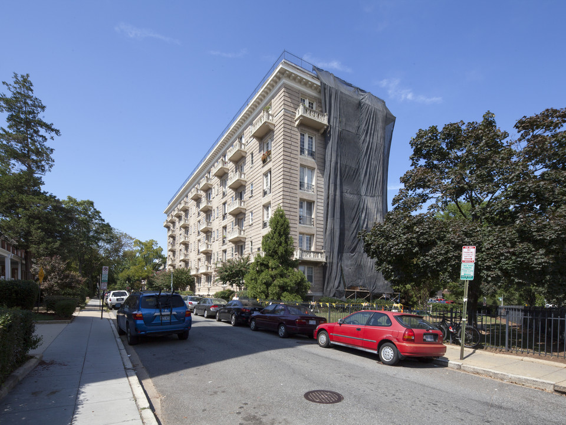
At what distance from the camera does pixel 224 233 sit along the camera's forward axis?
42.1 meters

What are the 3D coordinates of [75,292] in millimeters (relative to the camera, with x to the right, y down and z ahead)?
(-16114, 6194, 27781)

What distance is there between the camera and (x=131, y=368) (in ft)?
27.1

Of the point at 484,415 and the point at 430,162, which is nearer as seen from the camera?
the point at 484,415

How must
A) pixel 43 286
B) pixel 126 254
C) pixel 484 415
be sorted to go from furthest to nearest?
pixel 126 254, pixel 43 286, pixel 484 415

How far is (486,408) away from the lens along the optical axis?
19.8 ft

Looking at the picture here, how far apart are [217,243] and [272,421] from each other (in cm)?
3952

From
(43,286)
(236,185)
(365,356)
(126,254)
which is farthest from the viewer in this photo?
(126,254)

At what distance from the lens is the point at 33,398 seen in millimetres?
5789

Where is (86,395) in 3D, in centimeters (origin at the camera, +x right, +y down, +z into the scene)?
(-330, 307, 603)

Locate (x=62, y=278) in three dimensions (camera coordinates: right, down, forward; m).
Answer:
(-15.32, 4.61, 24.92)

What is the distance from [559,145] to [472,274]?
18.2 feet

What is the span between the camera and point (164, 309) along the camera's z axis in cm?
1202

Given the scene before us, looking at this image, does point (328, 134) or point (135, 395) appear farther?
point (328, 134)

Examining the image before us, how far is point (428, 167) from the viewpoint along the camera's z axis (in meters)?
15.1

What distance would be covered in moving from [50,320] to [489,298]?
44480 mm

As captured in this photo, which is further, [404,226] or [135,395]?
[404,226]

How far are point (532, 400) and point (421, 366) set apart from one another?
10.2 feet

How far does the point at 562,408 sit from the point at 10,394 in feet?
30.9

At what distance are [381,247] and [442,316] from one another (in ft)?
11.2

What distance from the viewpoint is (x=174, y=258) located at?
233 feet

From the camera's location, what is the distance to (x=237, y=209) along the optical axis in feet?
118

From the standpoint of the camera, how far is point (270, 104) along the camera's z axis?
32562mm
